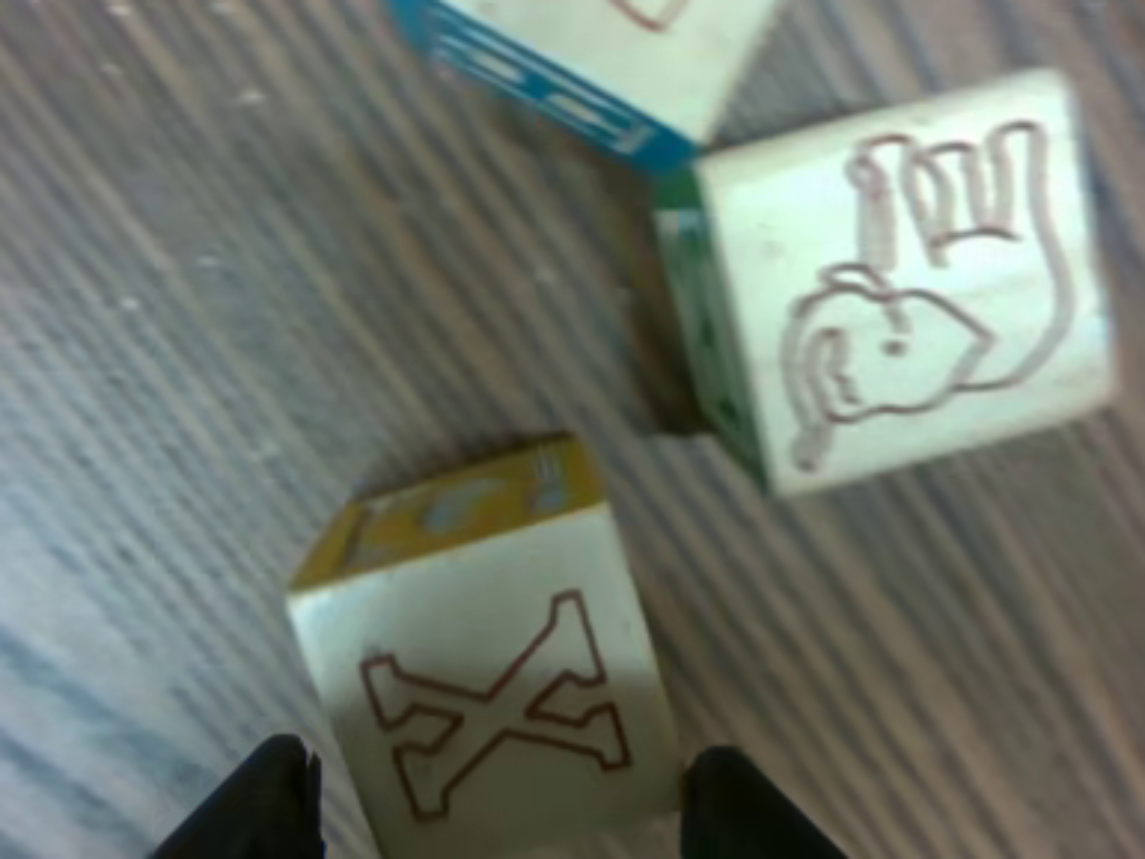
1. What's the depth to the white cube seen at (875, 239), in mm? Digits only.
78
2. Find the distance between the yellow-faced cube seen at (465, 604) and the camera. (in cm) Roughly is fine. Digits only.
9
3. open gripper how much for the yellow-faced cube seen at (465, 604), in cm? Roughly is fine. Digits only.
3
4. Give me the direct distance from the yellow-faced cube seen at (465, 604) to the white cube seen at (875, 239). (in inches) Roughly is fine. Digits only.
2
